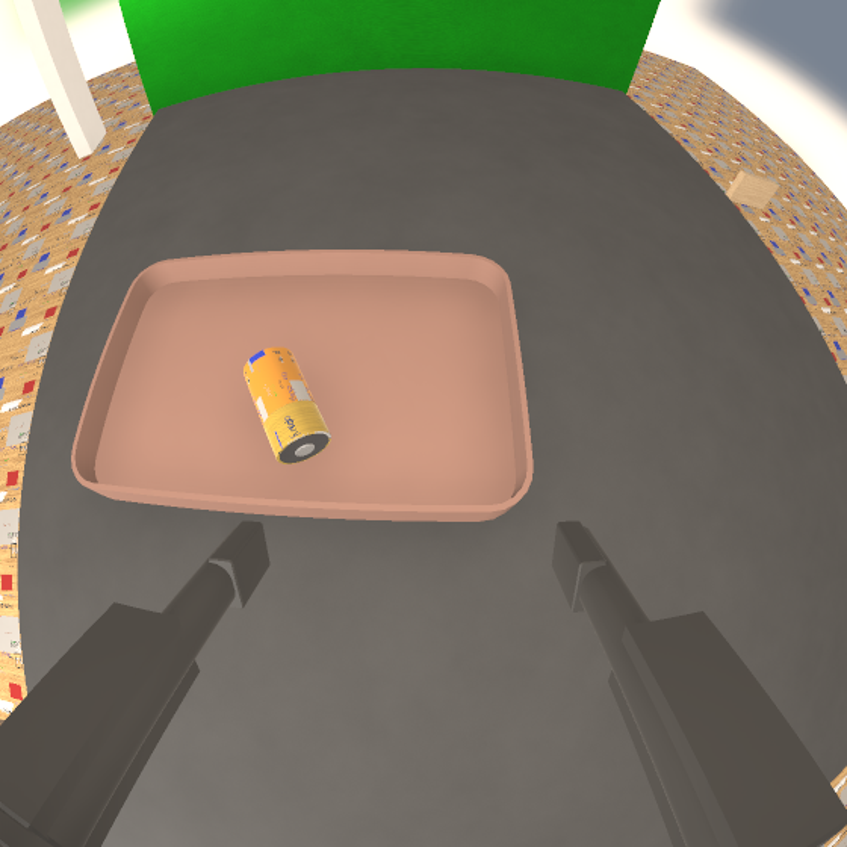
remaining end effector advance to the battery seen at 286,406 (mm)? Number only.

86

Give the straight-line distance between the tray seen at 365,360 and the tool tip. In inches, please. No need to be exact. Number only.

6

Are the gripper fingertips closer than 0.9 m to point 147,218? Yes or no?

Yes.

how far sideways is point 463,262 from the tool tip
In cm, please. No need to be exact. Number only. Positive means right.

3

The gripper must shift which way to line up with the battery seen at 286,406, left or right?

left

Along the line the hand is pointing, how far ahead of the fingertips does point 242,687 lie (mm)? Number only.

19

